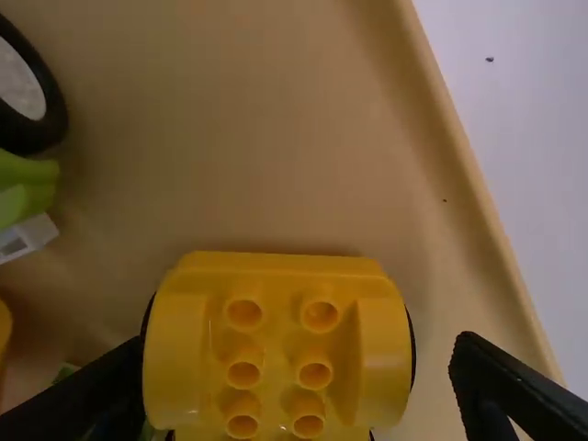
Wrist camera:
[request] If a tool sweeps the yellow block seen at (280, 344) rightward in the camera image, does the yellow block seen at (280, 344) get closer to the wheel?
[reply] no
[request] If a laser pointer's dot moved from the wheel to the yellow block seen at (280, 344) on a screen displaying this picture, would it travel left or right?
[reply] right
